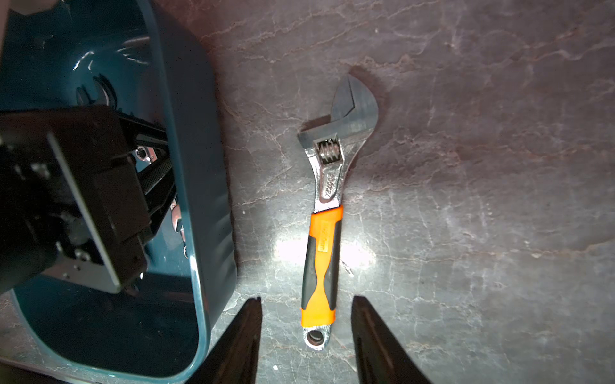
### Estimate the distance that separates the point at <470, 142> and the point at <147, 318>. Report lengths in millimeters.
approximately 291 millimeters

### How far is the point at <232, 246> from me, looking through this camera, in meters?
approximately 0.179 meters

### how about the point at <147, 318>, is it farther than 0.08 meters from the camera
yes

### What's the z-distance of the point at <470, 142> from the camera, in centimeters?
approximately 14.3 centimeters

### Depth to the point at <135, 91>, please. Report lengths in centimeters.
approximately 18.2 centimeters

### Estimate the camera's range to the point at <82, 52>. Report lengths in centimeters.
approximately 18.0 centimeters

